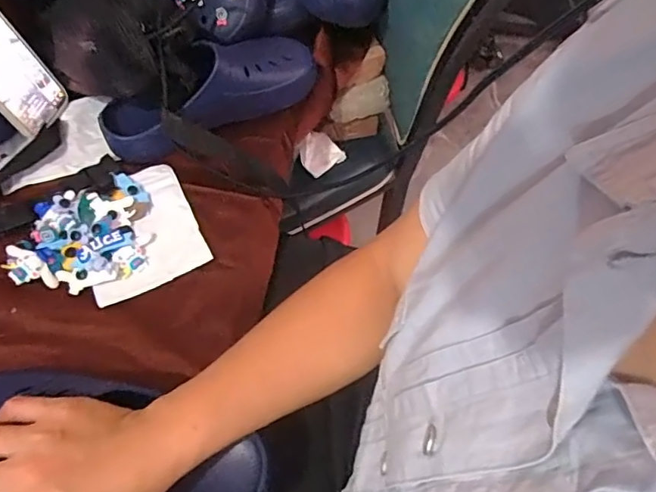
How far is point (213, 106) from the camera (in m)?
0.563
